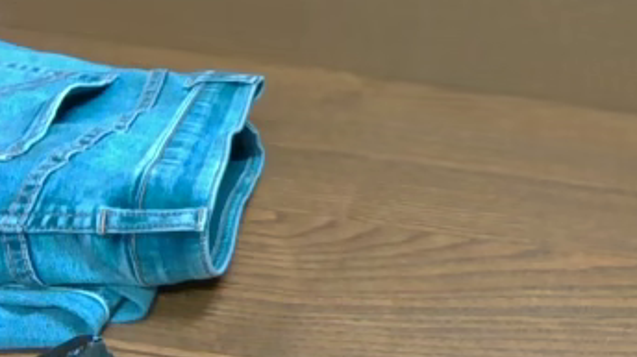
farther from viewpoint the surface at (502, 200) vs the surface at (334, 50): The surface at (334, 50)
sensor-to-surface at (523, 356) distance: 311 mm
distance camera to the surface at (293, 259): 372 mm
